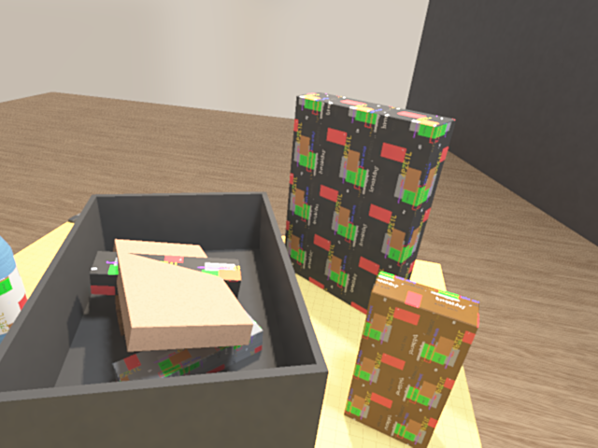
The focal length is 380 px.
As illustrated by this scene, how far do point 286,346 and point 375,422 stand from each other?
135mm

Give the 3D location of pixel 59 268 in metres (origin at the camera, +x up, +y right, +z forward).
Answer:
(-0.056, -0.300, 0.449)

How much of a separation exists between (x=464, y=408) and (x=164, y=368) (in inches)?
14.14

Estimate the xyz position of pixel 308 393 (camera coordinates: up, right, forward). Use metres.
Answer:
(-0.159, 0.008, 0.356)

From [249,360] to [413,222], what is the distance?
0.916 ft

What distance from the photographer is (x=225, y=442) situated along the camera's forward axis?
36.8cm

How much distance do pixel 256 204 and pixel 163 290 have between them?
0.930 ft

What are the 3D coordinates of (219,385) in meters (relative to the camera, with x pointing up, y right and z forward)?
(-0.142, -0.071, 0.326)

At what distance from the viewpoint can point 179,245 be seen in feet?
1.946

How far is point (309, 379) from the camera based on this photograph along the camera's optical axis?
0.347 meters

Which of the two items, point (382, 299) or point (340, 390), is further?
point (340, 390)

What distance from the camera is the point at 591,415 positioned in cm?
142.6

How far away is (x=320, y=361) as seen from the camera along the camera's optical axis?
14.00 inches

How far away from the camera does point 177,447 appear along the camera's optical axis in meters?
0.356

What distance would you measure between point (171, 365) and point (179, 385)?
0.124m

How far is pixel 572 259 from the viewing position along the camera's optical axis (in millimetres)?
2400

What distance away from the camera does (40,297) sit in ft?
1.300

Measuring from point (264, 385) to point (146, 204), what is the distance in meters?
0.420

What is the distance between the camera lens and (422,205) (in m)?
0.503
